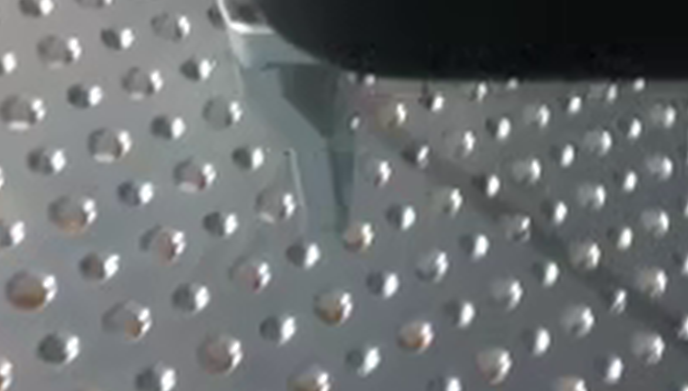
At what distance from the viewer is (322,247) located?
0.244 metres

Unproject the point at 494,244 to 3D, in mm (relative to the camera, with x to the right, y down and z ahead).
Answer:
(38, 13, 259)

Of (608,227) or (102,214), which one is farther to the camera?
(608,227)

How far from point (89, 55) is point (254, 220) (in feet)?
0.190

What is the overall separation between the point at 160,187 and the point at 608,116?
133mm

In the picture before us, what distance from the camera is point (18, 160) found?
235 millimetres

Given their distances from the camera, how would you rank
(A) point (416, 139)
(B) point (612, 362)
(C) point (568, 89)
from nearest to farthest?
(B) point (612, 362)
(A) point (416, 139)
(C) point (568, 89)

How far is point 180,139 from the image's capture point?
0.818ft

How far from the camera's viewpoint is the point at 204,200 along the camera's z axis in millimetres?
243

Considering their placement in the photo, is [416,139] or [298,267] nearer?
[298,267]

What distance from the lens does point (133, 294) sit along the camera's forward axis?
225mm

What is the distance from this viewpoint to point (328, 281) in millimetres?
240

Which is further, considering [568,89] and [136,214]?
[568,89]

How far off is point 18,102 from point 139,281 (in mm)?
52

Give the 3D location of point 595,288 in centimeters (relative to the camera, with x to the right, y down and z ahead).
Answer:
(6.5, 2.4, 26.1)

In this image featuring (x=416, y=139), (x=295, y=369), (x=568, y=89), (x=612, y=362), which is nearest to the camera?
(x=295, y=369)

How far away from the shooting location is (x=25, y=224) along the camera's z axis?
0.227 meters

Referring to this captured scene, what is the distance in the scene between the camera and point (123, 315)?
0.222 metres

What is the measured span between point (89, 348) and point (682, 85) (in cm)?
19.4

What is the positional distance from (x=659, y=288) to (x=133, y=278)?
0.135m

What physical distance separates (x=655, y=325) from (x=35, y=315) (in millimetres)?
149

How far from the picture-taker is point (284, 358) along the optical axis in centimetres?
22.7

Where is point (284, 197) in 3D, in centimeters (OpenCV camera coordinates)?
(-1.4, 0.0, 24.9)
